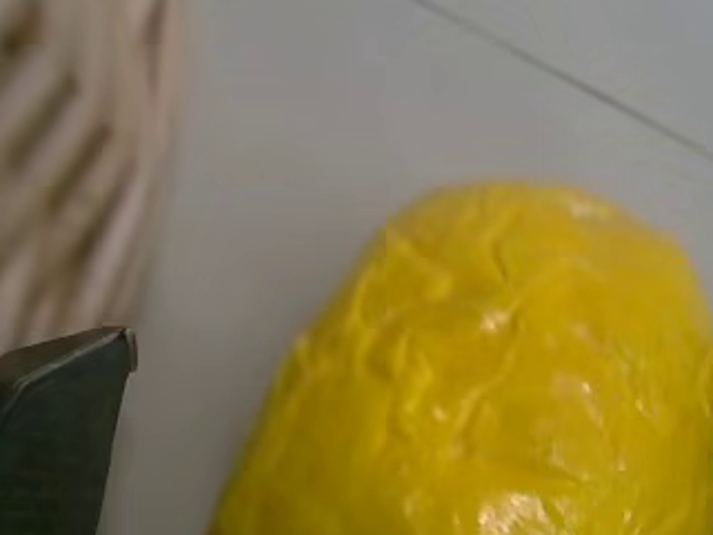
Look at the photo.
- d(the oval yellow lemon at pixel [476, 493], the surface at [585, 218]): 3.7 centimetres
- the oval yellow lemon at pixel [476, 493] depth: 7.0 centimetres
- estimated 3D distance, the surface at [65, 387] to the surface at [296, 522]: 2.4 centimetres
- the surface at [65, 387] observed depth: 7.8 centimetres
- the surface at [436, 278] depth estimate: 8.4 centimetres
